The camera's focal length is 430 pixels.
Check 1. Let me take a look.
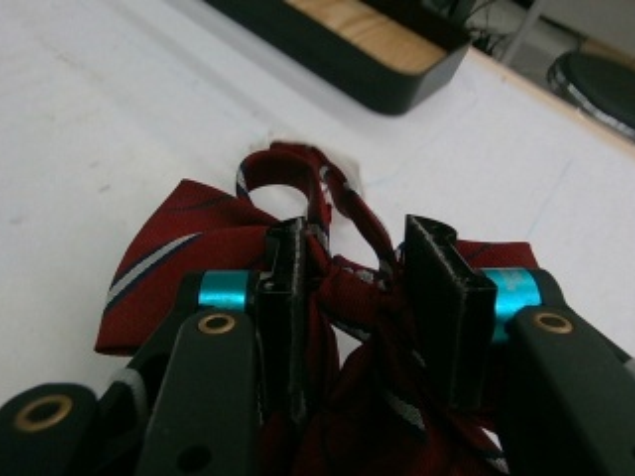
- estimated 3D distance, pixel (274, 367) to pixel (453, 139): 21.3 centimeters
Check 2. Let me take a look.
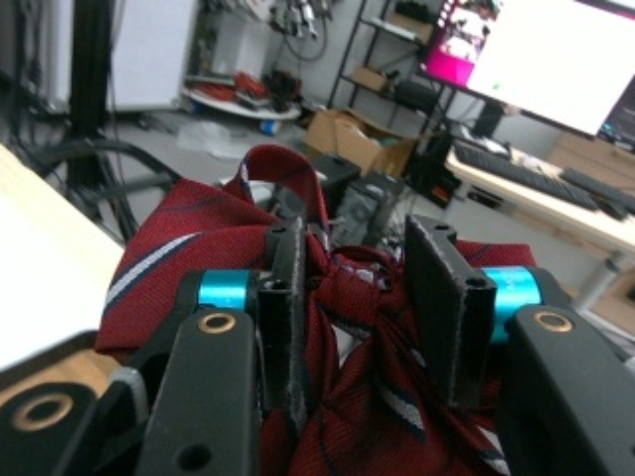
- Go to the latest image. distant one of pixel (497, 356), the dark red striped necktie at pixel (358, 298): The dark red striped necktie at pixel (358, 298)
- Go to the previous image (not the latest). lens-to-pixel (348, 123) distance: 23.9 centimeters
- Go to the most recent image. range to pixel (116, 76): 202.3 centimeters
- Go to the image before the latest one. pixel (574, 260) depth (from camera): 21.3 centimeters
